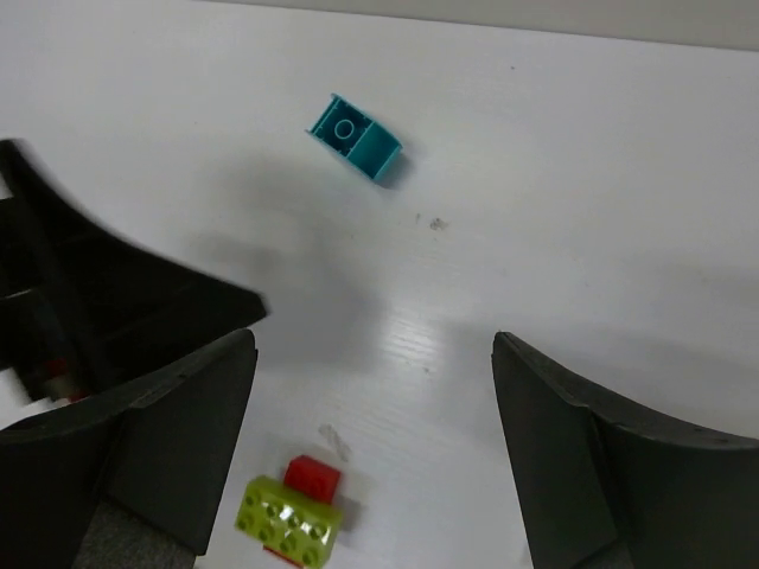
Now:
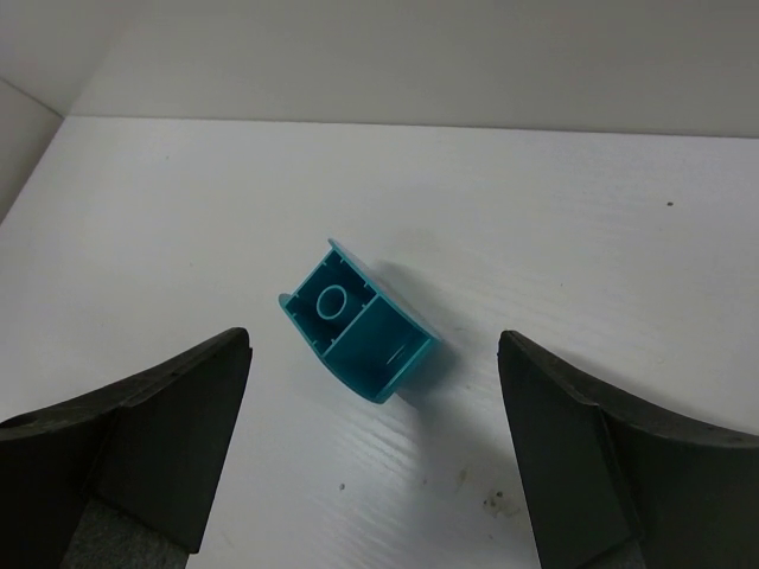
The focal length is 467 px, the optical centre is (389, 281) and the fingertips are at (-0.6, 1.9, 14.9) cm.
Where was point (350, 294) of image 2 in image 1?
[355, 124]
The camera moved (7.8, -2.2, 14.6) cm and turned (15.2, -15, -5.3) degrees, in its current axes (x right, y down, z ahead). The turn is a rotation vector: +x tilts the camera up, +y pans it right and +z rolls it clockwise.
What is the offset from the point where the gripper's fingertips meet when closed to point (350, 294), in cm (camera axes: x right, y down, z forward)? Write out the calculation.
In image 1: (355, 124)
Lens distortion: small
Corrected for the turn = (355, 124) rotated by (-15.2, 15, 5.3) degrees = (486, 256)
Parallax in x = 486 − 350 = 136 px
Pixels from centre = 486 − 389 = 97 px
Depth = (focal length × move right − pixels from centre × move ahead) / parallax = (467 × 7.8 − 97 × 14.6) / 136 = (3642.6 − 1416.2) / 136 = 2226.4 / 136 = 16.4 cm
Right of the camera = (x − centre x) × depth / focal length = (350 − 389) × 16.4 / 467 = -1.4 cm
Down from the camera = (y − centre y) × depth / focal length = (294 − 281) × 16.4 / 467 = 0.5 cm
From the fingertips = (right, down, depth) − fingertips = (-1.4, 0.5, 16.4) − (-0.6, 1.9, 14.9) = (-0.8, -1.4, 1.5) cm
Between the fingers? no
